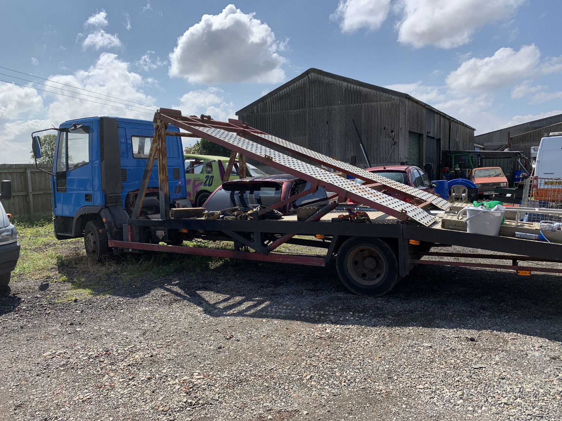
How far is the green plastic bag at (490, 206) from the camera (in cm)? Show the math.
Endpoints: (472, 201), (504, 222)
True span: about 42.7 cm
Span in the image = sqrt((504 - 472)^2 + (222 - 201)^2) = 38 px
Focal length: about 420 px
Distance = focal length * true span / span in the image = 420 * 42.7 / 38 = 471.9 cm
